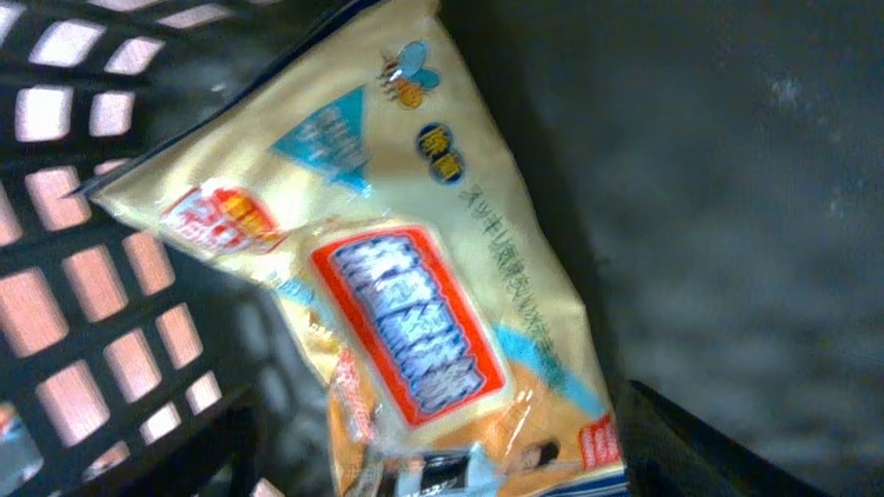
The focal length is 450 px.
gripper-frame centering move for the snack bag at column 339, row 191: Left 3.0 cm, up 2.9 cm.
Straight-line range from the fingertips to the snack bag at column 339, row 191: 7.0 cm.
